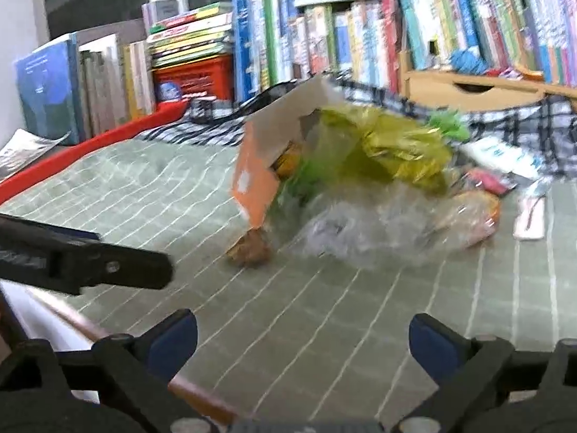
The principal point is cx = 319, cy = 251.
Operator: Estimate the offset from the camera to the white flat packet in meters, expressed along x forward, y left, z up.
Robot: (0.331, -0.211, 0.008)
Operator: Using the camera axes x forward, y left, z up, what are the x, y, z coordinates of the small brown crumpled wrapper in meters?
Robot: (0.323, 0.046, -0.021)
